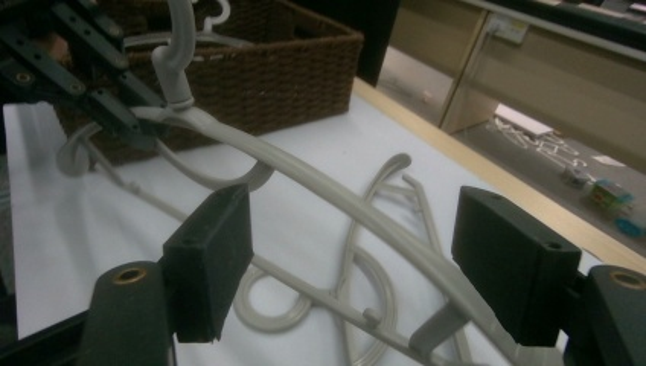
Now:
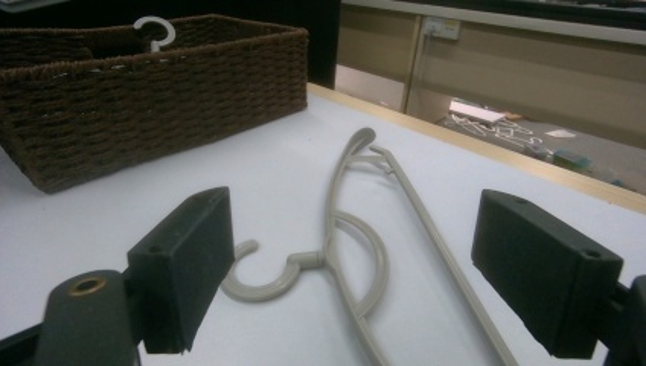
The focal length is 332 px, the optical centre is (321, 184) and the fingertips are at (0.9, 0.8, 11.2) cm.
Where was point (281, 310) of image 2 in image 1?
[289, 343]
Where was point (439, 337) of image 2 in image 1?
out of view
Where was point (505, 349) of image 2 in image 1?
out of view
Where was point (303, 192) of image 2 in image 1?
[328, 215]
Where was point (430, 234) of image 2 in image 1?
[442, 282]
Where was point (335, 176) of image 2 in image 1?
[363, 201]
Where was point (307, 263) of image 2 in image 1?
[318, 299]
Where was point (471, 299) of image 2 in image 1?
out of view
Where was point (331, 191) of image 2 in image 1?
[355, 221]
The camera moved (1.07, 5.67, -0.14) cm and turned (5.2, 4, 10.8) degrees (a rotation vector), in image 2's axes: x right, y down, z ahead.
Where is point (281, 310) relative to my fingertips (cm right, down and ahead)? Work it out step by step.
Match in image 1: (289, 343)
Lens distortion: small
Corrected for the turn = (289, 343) rotated by (-5.2, -4, -10.8) degrees = (298, 389)
Parallax in y = 389 - 310 = 79 px
Pixels from centre = 389 - 184 = 205 px
Depth = (focal length · move down - pixels from centre · move ahead) / parallax = (332 · 5.67 - 205 · (-0.14)) / 79 = (1882.44 - (-28.7)) / 79 = 1911.14 / 79 = 24.2 cm
Right of the camera = (x - centre x) · depth / focal length = (281 - 321) · 24.2 / 332 = -2.9 cm
Down from the camera = (y - centre y) · depth / focal length = (310 - 184) · 24.2 / 332 = 9.2 cm
From the fingertips = (right, down, depth) - fingertips = (-2.9, 9.2, 24.2) - (0.9, 0.8, 11.2) = (-3.8, 8.4, 13.0) cm
Between the fingers? no
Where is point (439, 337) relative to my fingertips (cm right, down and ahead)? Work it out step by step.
Match in image 1: out of view, so can't triangulate
Depth by eye ≈ 22.0 cm
Right of the camera ≈ 7.9 cm
Down from the camera ≈ 10.3 cm
From the fingertips = (right, down, depth) - fingertips = (7.9, 10.3, 22.0) - (0.9, 0.8, 11.2) = (7.0, 9.5, 10.8) cm
Between the fingers? no
